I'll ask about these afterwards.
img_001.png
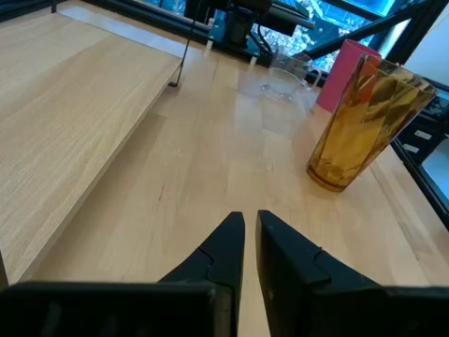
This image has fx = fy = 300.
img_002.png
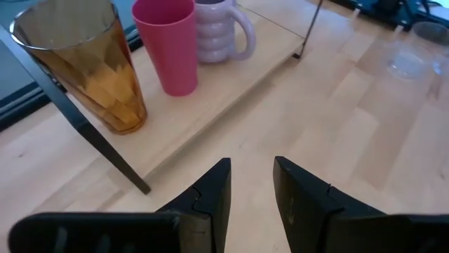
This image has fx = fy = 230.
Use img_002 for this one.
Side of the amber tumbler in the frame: left.
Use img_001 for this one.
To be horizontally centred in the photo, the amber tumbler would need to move left.
